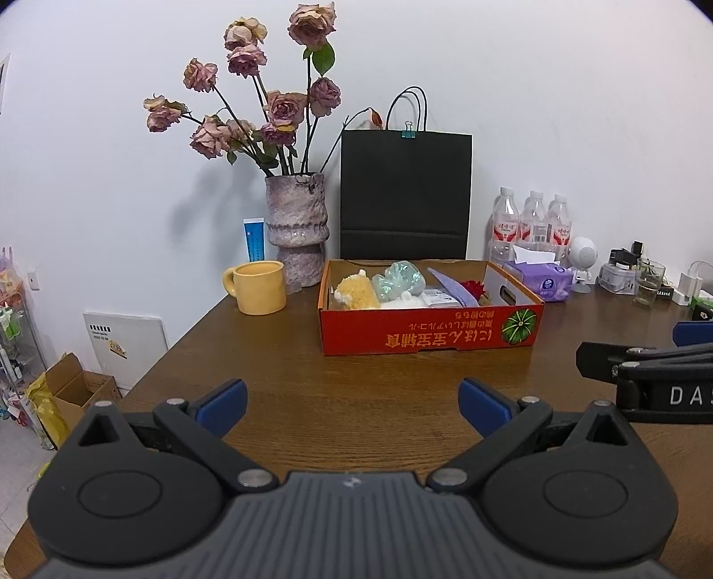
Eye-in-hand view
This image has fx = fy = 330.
What distance separates the yellow mug at (x=260, y=287) from the yellow plush at (x=356, y=291)?

19.4 cm.

Let me check the distance from the pale green bag at (x=397, y=278) to the purple cloth at (x=452, y=285).

10.7 cm.

If you measured from the camera, how much farther would the yellow mug at (x=260, y=287) be than the yellow plush at (x=356, y=291)?

10.1 cm.

What is the direct line distance between the red cardboard box at (x=428, y=339) and the black paper bag at (x=406, y=196)?

29.8 cm.

